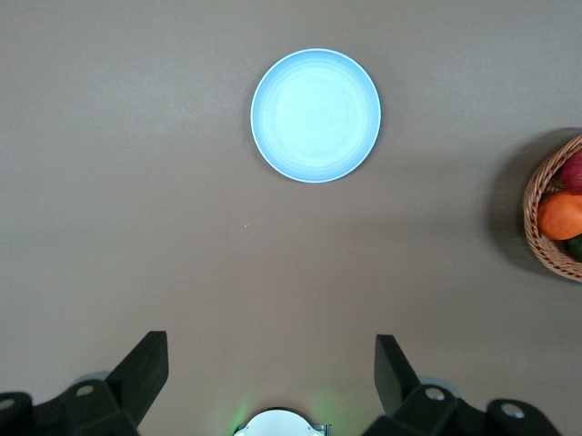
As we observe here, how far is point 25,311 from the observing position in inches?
26.62

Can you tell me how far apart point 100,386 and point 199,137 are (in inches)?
20.32

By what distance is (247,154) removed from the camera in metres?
0.58

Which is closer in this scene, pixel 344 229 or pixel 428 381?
pixel 344 229

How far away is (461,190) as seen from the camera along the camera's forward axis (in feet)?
1.92

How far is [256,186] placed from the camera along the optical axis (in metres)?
0.60

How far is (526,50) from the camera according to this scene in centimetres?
52.6

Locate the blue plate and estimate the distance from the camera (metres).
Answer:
(315,115), 0.555 metres

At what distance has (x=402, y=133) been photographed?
56.5 cm

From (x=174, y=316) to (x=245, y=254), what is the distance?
191 millimetres

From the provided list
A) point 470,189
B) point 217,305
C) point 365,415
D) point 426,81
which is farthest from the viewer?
point 365,415

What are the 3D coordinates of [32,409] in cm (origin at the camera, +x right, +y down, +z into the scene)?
(-7.6, 5.4, 10.2)

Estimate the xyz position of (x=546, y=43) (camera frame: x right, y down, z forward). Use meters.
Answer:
(0.378, -0.268, 0.523)

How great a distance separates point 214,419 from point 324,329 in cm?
31.3

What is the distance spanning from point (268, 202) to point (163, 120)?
217 millimetres

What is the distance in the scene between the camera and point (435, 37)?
0.53 meters

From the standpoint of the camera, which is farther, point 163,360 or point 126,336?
point 126,336

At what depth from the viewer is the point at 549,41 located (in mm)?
522
